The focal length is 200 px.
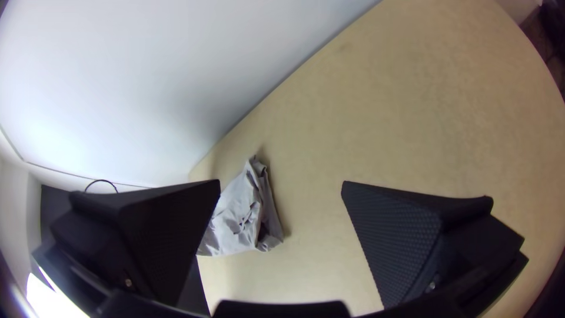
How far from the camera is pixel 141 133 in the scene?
57.5 cm

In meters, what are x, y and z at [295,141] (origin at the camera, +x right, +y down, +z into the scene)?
(0.028, 0.014, 0.419)

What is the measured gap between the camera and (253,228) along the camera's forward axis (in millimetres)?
397

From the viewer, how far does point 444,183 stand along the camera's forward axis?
0.196 m

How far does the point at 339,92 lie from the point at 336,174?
0.482 ft

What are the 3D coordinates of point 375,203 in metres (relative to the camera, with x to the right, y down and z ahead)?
(0.039, 0.029, 0.074)

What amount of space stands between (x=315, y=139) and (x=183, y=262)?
1.094 ft

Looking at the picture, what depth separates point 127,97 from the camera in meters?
0.427

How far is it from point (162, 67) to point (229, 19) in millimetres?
195

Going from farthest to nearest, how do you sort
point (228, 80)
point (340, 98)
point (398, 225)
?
point (228, 80)
point (340, 98)
point (398, 225)

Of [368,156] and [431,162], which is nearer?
[431,162]

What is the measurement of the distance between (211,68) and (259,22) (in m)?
0.159

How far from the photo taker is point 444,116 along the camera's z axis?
210 millimetres

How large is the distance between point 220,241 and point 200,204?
0.609m

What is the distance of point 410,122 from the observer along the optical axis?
0.817 ft

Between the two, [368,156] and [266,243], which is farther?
[266,243]

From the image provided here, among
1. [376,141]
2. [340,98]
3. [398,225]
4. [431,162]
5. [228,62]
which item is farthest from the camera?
[228,62]

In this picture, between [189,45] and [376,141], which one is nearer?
[376,141]

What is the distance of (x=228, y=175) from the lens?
1.988ft

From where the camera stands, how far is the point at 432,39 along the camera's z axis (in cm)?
22.5

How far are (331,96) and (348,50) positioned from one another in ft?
0.317

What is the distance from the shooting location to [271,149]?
47.3 cm

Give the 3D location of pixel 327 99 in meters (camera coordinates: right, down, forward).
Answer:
(0.087, -0.067, 0.373)
